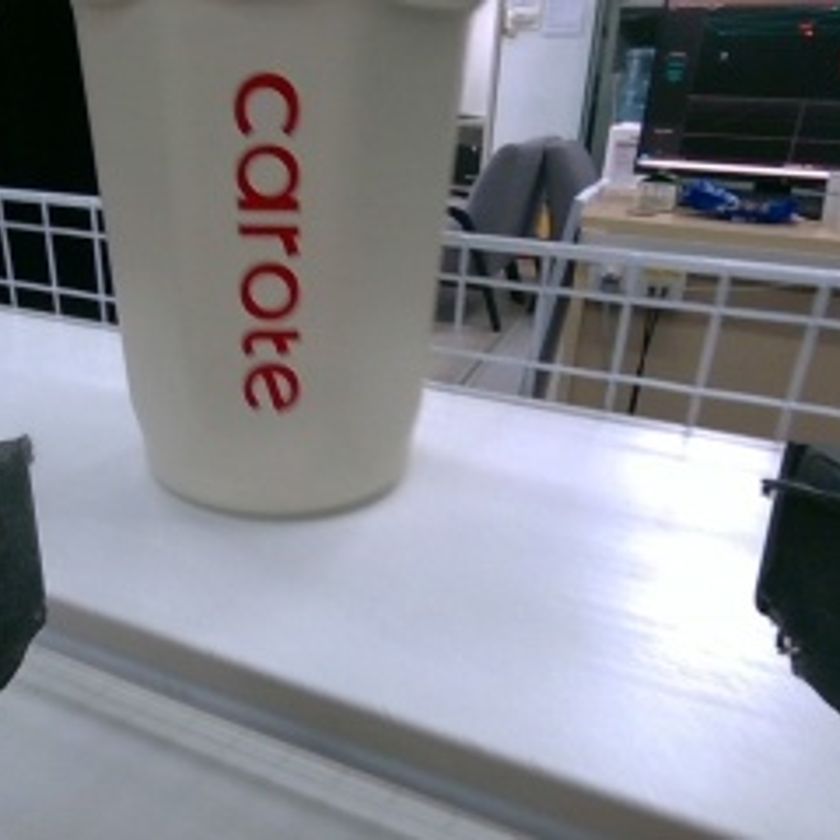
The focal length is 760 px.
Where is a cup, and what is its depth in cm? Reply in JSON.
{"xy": [271, 246], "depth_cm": 14.8}
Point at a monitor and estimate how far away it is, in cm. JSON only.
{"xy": [834, 89], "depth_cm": 159.6}
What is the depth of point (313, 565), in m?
0.161
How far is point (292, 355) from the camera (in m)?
0.158
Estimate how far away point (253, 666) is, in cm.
13.2
